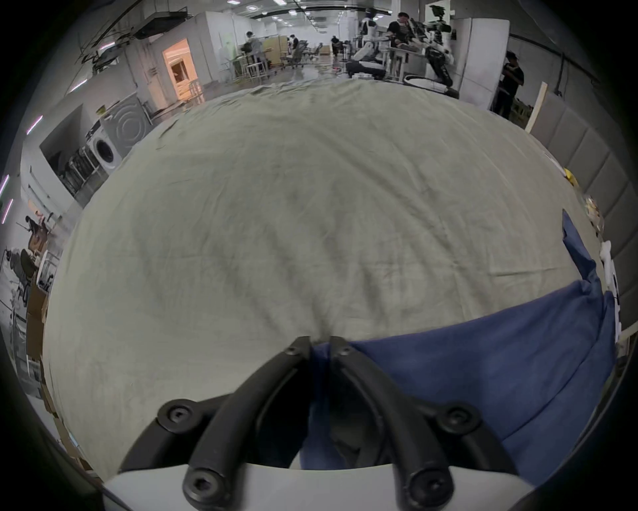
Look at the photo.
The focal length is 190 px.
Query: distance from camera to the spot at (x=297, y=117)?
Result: Roughly 26.2 centimeters from the viewpoint.
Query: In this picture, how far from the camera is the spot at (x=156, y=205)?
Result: The camera is 18.4 centimeters from the spot at (x=156, y=205).
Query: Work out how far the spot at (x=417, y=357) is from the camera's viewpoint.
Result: Roughly 10.3 centimeters.
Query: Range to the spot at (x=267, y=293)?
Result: 12.3 centimeters or so.
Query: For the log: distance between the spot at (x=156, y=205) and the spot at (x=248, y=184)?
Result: I get 14.1 centimeters.
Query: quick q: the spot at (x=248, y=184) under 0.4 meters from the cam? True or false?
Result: True
